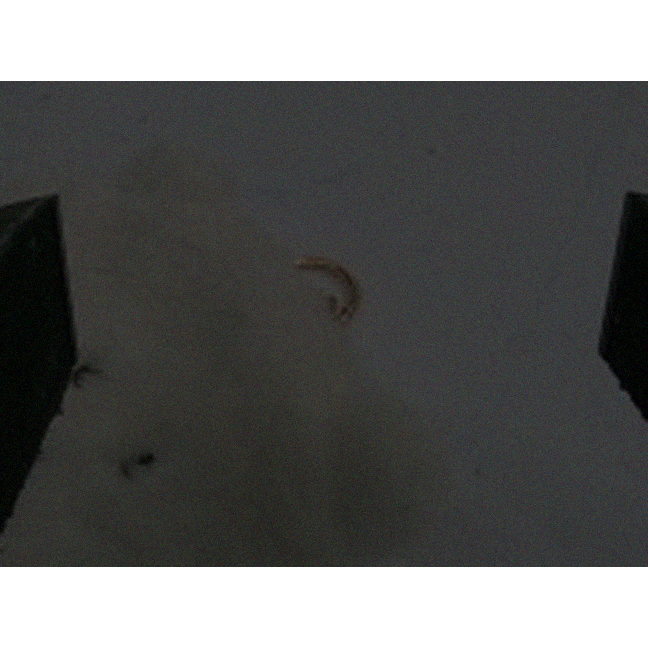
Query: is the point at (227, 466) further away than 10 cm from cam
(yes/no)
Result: Yes
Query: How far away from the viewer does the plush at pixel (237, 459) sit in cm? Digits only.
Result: 18.5
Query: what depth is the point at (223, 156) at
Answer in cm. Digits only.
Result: 25.4
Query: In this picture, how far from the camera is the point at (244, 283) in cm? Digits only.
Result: 22.0
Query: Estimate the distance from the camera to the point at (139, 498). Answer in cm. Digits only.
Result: 17.7
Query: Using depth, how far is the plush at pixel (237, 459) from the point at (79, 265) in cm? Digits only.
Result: 7.8
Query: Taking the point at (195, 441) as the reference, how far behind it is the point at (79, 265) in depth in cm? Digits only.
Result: 3.1
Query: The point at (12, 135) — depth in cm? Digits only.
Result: 25.1
